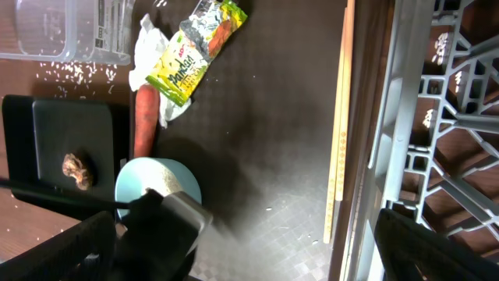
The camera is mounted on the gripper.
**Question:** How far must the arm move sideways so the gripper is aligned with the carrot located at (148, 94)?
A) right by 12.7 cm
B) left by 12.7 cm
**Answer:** B)

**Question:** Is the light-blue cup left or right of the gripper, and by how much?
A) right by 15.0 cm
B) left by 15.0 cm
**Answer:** B)

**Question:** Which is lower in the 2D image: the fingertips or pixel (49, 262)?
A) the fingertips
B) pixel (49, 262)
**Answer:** B)

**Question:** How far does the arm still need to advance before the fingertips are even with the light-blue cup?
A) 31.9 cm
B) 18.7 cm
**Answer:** B)

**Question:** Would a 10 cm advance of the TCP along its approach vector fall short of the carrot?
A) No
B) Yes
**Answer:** B)

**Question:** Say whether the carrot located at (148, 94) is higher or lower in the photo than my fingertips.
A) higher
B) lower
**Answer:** A)

